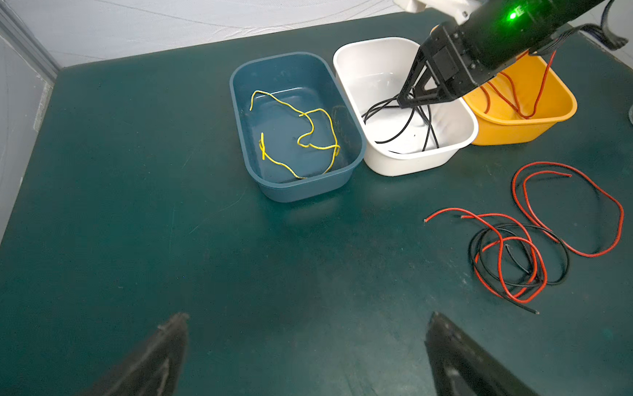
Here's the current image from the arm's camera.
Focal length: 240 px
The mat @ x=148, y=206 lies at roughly 35.1 cm from the camera.
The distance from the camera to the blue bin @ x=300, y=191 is 32.0 cm.
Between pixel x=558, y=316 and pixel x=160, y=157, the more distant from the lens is pixel x=160, y=157.
